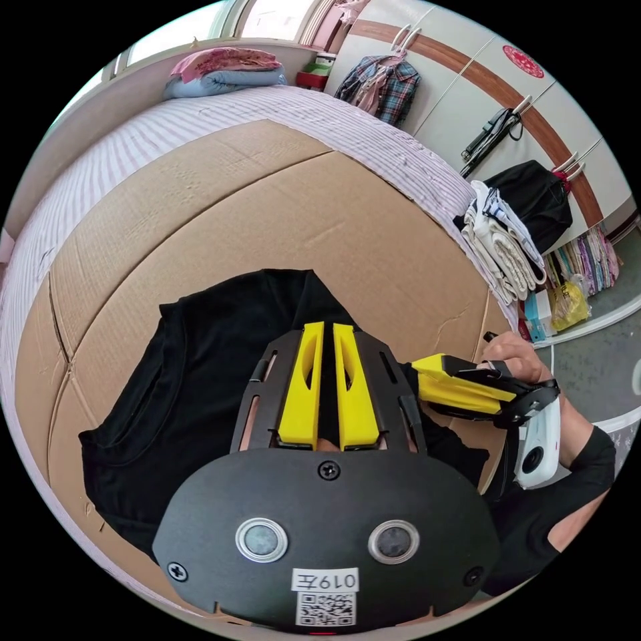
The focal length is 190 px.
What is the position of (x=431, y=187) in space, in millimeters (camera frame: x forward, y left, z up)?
(639, -499, 631)

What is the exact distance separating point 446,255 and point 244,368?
0.56 m

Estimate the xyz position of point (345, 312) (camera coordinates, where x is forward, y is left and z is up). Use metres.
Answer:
(0.300, -0.036, 0.020)

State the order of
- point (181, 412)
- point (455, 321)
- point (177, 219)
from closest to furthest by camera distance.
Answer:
point (181, 412), point (177, 219), point (455, 321)

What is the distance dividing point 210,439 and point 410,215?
0.67m

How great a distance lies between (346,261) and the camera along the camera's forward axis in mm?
349

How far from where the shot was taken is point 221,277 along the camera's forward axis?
281 millimetres

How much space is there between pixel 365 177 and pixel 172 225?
522 mm

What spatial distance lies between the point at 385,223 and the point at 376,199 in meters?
0.09

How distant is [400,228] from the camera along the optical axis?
0.42 m

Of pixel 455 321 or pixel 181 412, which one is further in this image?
pixel 455 321

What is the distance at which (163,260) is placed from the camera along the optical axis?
10.11 inches

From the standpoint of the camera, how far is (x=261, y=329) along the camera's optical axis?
0.27 metres

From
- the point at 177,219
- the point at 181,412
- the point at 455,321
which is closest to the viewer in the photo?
the point at 181,412

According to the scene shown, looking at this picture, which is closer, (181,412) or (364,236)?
(181,412)

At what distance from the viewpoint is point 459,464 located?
0.28m

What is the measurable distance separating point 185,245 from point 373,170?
0.58m

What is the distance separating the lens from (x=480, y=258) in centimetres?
56.1

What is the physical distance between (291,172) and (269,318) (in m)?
0.40

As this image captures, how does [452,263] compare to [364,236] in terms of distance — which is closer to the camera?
[364,236]

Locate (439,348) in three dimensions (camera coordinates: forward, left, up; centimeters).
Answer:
(35.7, -25.1, -4.9)

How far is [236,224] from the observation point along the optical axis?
311mm

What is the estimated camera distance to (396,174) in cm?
56.6
